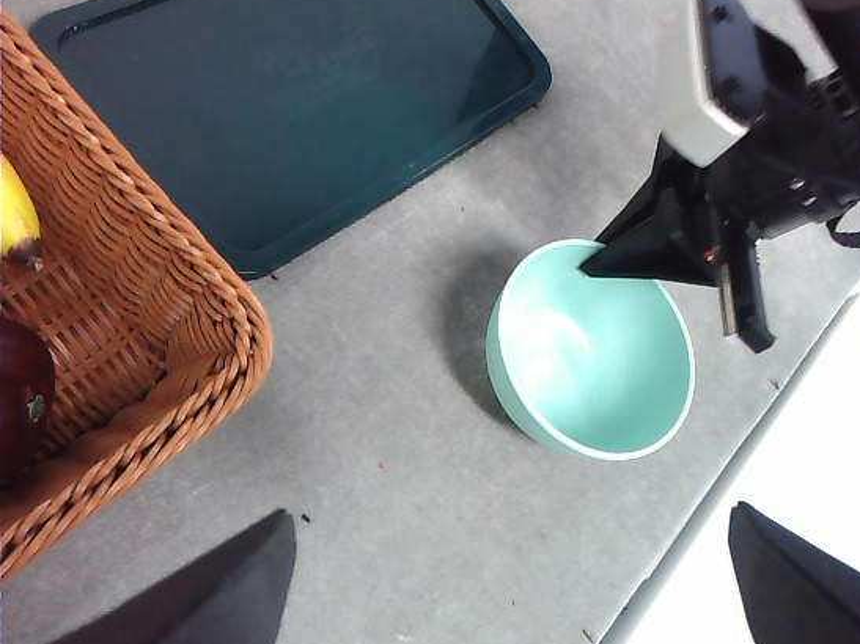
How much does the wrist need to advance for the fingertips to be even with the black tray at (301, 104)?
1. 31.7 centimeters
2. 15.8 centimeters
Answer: 1
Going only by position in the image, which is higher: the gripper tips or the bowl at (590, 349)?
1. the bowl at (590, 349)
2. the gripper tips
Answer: 1
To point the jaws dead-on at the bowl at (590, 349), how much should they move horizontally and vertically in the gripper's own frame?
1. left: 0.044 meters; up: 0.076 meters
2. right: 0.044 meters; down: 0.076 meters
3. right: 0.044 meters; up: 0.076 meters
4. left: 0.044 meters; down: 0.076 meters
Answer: 2
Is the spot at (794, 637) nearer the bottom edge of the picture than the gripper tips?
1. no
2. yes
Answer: 2
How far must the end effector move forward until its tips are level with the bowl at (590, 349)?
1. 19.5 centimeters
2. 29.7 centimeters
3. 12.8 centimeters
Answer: 2
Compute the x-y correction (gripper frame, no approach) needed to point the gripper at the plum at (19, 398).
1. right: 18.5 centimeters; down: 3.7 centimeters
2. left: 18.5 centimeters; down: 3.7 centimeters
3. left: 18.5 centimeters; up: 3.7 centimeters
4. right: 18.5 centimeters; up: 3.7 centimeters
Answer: 2
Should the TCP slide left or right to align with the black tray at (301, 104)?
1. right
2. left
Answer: 2
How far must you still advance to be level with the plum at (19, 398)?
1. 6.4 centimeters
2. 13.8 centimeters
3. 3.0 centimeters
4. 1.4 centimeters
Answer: 2
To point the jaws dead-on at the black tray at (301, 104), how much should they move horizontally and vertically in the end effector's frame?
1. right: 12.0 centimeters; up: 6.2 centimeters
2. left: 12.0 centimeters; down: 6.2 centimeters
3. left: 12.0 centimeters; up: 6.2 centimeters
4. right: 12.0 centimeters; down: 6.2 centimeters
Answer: 3
